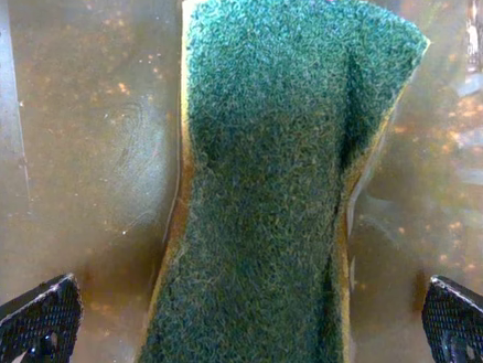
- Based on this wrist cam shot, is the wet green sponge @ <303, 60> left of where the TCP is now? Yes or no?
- no
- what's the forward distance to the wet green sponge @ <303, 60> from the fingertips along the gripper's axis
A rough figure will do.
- Estimated 1 cm.
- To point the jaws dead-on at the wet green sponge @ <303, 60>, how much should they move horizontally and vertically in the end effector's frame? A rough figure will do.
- The gripper should go 1 cm to the right and 6 cm up.
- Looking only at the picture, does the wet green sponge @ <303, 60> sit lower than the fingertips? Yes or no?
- No.
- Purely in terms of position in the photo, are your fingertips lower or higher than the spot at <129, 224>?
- The fingertips are lower in the photo.
